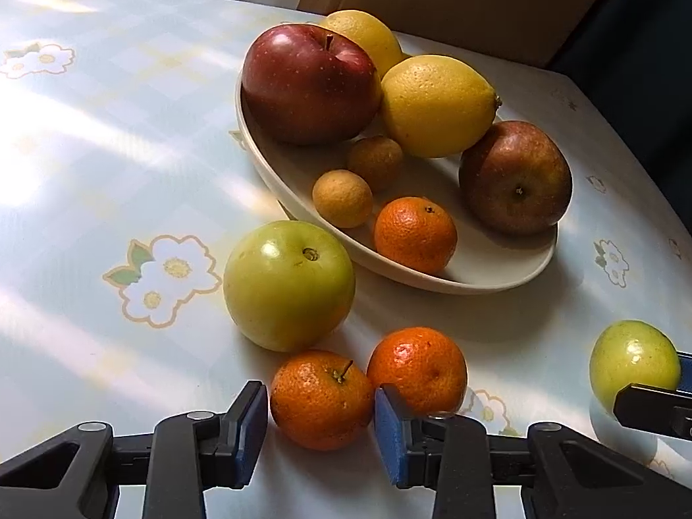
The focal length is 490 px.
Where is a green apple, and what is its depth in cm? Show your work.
Location: (288, 283)
Edges: (232, 319), (345, 248)
Apparent size = √((345 - 232)² + (319 - 248)²) = 133 px
Actual size ≈ 4.7 cm
Depth = focal length × actual size / apparent size = 490 × 4.7 / 133 = 17.3 cm
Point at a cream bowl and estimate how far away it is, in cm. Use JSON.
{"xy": [459, 286], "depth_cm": 20.3}
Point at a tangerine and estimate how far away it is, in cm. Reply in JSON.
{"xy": [321, 402], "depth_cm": 14.6}
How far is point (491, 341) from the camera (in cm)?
23.1
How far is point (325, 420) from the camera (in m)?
0.15
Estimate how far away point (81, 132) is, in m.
0.21
